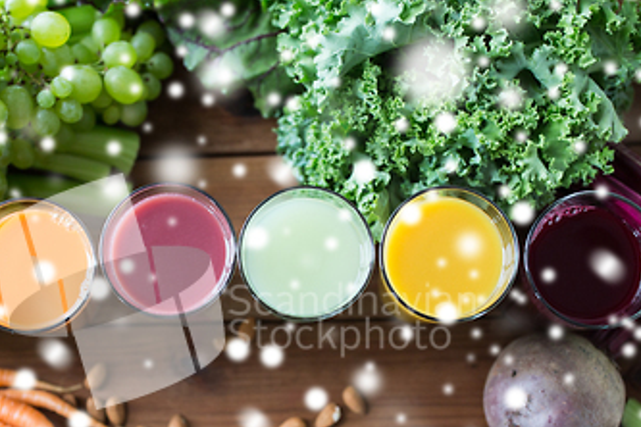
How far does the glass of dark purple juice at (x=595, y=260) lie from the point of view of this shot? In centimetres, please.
approximately 47 cm
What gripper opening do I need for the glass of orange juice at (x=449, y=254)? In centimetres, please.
approximately 8 cm
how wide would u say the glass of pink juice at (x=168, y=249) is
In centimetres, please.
approximately 7 cm
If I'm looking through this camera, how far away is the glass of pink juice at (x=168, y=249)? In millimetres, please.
approximately 463 mm
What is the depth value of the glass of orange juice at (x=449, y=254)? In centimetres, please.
approximately 45 cm
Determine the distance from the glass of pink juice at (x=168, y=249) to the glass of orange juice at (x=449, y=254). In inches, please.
approximately 6 in
